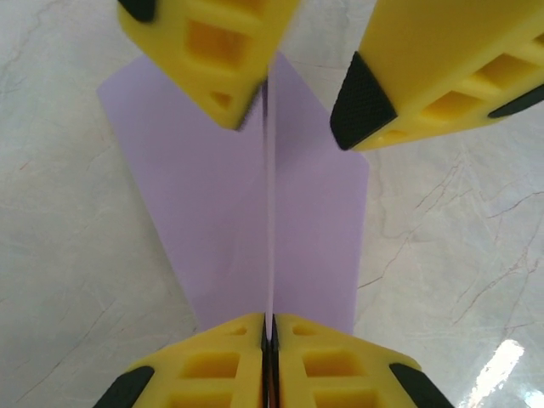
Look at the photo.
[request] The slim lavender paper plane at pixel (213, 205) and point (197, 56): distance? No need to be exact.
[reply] 89 millimetres.
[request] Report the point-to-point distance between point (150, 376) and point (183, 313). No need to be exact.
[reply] 68 millimetres.
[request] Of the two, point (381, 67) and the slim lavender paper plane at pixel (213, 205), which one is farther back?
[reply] The slim lavender paper plane at pixel (213, 205).
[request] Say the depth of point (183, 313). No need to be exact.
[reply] 127 millimetres.
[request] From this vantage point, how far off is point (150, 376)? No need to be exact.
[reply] 60 millimetres.
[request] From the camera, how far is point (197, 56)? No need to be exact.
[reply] 60 millimetres.
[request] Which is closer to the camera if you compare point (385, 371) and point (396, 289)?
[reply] Point (385, 371).
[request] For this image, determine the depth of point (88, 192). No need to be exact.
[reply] 145 millimetres.
